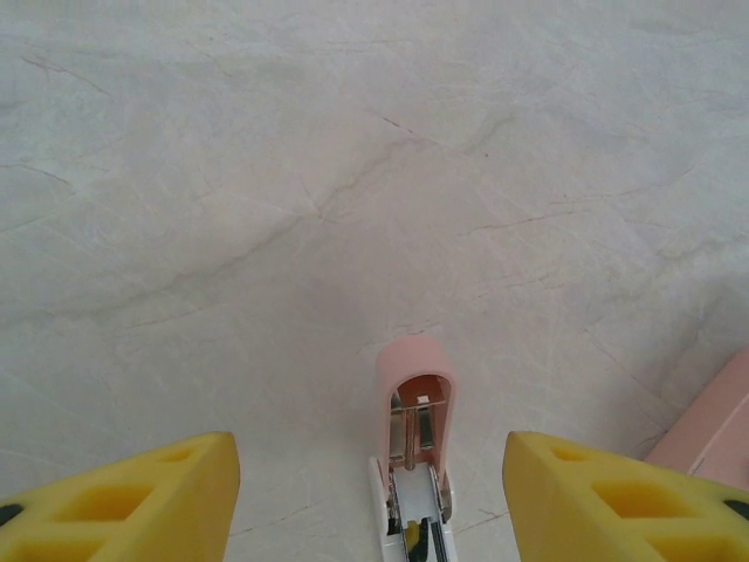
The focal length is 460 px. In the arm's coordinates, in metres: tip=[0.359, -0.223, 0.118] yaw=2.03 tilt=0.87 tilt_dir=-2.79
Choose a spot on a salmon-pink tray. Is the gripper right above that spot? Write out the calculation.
Salmon-pink tray: at (714, 427)
Spot straight below the gripper: (340, 467)
Gap right in the image ≈ 0.129 m
Gap up in the image ≈ 0.011 m
Image right, in the arm's axes = (cos(yaw), sin(yaw)) = (cos(2.03), sin(2.03)) = (-0.443, 0.896)
Image up, in the arm's axes = (-sin(yaw), cos(yaw)) = (-0.896, -0.443)
Move = gap right · image right + gap up · image up = 0.129 · (-0.443, 0.896) + 0.011 · (-0.896, -0.443) = (-0.067, 0.111) m
Goal = tip + move = (0.359, -0.223) + (-0.067, 0.111) = (0.292, -0.112) m
Distance to move = √((-0.067)² + 0.111²) = 0.130 m
Lined up (within 0.02 m)? 0.130 ≥ 0.02, so no
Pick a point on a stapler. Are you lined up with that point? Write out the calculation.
Stapler: at (414, 451)
Spot straight below the gripper: (340, 467)
Gap right in the image ≈ 0.023 m
Gap up in the image ≈ 0.004 m
Image right, in the arm's axes = (cos(yaw), sin(yaw)) = (cos(2.03), sin(2.03)) = (-0.443, 0.896)
Image up, in the arm's axes = (-sin(yaw), cos(yaw)) = (-0.896, -0.443)
Move = gap right · image right + gap up · image up = 0.023 · (-0.443, 0.896) + 0.004 · (-0.896, -0.443) = (-0.014, 0.019) m
Goal = tip + move = (0.359, -0.223) + (-0.014, 0.019) = (0.345, -0.204) m
Distance to move = √((-0.014)² + 0.019²) = 0.024 m
Lined up (within 0.02 m)? 0.024 ≥ 0.02, so no
